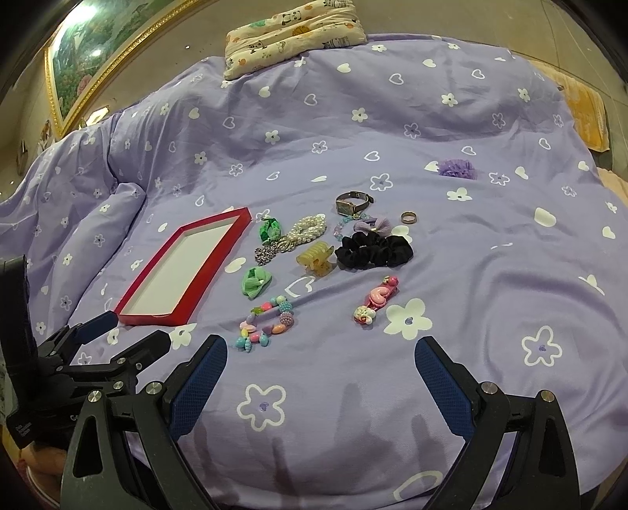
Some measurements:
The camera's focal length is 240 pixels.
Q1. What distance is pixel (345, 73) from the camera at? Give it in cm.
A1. 49.2 centimeters

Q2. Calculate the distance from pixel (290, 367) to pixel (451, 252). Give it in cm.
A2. 21.6 centimeters

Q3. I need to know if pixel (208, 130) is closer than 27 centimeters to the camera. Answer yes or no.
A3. No

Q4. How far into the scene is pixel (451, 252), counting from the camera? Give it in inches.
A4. 10.0 inches

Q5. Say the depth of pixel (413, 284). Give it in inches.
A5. 9.1 inches

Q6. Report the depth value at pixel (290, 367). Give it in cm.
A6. 19.3 centimeters

